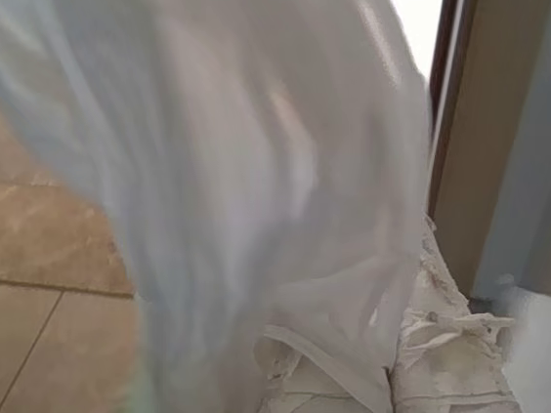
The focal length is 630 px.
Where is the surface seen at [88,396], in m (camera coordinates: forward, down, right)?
(0.850, 0.258, -0.252)

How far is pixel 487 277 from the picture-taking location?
846 millimetres

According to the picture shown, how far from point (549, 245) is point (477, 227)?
91 millimetres

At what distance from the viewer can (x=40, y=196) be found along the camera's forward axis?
3.908 ft

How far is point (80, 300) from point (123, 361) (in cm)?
14.7

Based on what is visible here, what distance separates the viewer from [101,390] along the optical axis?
858 millimetres

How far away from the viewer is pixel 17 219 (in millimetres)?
1140

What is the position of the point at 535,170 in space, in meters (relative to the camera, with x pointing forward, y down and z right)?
(0.730, -0.042, 0.305)

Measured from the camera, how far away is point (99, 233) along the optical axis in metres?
1.109

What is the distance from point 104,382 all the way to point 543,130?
650 mm

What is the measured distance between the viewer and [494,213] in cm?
77.6

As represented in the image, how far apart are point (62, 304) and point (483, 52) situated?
2.314 ft

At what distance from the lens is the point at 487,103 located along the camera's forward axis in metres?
0.682

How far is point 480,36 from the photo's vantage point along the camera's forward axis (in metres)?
0.640

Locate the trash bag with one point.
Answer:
[233, 150]
